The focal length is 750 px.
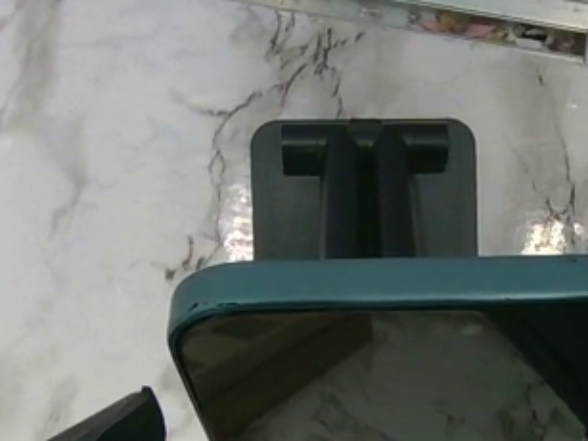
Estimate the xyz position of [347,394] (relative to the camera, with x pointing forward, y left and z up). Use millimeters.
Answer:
(116, -8, -27)

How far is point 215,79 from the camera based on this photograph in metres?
0.250

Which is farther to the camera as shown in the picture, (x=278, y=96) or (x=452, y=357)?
(x=278, y=96)

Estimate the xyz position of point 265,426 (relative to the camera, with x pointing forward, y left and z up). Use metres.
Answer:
(0.125, 0.005, -0.034)

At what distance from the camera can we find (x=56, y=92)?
254 millimetres

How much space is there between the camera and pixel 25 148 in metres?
0.253

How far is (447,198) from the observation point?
23.1 cm

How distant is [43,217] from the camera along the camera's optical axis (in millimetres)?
252

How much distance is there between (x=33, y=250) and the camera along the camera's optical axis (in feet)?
0.824

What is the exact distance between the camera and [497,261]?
0.321 ft

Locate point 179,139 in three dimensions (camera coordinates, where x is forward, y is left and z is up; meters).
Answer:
(0.250, 0.035, 0.025)

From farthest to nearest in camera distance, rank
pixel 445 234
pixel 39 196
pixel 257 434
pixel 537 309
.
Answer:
pixel 39 196 > pixel 445 234 > pixel 257 434 > pixel 537 309

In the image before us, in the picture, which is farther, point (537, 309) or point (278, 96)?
point (278, 96)

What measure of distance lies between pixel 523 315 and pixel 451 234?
0.134m

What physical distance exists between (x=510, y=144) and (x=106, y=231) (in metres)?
0.132

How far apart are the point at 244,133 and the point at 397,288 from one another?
15.9 centimetres

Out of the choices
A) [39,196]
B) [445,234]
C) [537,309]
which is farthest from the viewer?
[39,196]

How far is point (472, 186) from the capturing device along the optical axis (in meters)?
0.234

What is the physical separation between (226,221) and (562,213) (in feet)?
0.357

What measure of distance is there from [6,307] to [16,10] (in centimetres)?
9.2

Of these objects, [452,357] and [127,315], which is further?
[127,315]

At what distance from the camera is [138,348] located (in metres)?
0.247

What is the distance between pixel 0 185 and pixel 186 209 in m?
0.058
